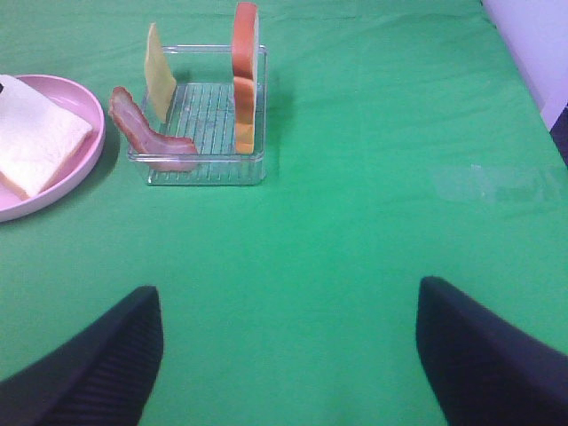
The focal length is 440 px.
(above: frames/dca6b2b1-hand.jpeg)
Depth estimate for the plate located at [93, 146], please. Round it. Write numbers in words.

Forty-six centimetres.

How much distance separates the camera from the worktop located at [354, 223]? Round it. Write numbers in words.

Forty-three centimetres.

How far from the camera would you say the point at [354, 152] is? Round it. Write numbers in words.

Fifty centimetres.

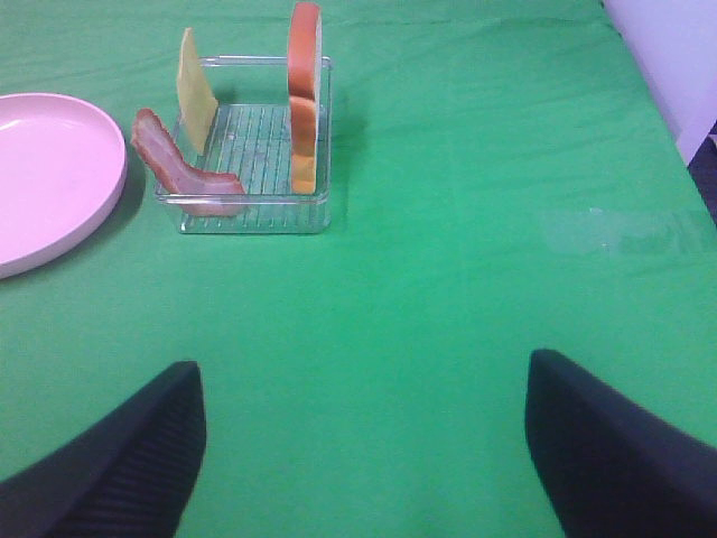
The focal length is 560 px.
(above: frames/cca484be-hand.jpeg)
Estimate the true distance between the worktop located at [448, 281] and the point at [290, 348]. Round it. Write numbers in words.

Thirteen centimetres.

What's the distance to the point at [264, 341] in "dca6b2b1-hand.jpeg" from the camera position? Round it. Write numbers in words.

Thirty-six centimetres.

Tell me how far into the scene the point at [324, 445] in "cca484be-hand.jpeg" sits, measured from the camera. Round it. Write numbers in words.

Thirty-five centimetres.

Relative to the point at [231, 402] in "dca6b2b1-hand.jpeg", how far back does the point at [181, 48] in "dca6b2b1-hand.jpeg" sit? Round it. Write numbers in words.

Twenty-four centimetres.

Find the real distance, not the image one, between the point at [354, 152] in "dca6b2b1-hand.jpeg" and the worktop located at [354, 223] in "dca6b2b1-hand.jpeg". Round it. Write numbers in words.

Ten centimetres.

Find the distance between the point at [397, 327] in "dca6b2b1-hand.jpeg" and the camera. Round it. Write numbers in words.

Thirty-seven centimetres.

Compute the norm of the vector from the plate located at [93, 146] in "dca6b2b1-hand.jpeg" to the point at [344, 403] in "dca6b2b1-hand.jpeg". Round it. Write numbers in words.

Thirty-four centimetres.

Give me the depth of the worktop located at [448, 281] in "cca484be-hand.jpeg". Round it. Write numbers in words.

Forty-three centimetres.

